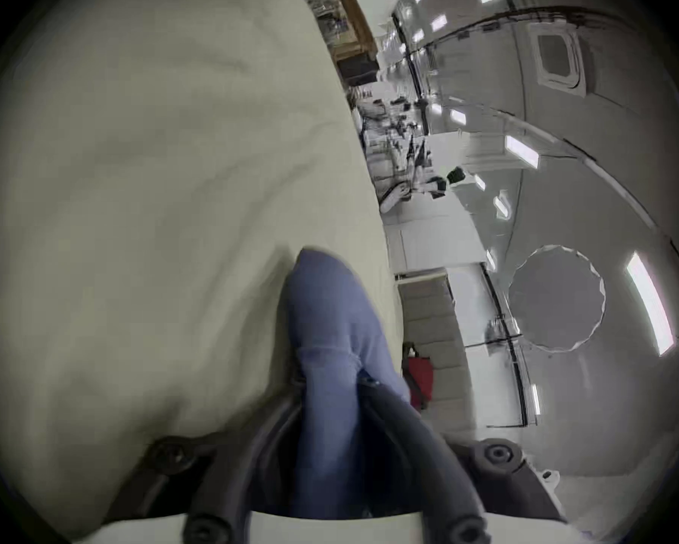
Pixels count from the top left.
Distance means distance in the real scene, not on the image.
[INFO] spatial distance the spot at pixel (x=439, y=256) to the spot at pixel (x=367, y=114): 2.58 m.
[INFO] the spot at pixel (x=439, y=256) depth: 2.89 m.
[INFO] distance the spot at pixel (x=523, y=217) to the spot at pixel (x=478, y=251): 5.00 m.
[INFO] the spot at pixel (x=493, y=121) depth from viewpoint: 4.47 m.
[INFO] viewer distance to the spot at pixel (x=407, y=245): 3.18 m.
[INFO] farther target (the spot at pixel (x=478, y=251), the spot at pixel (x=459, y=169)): The spot at pixel (x=478, y=251).
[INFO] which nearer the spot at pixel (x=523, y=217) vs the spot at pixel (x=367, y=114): The spot at pixel (x=367, y=114).
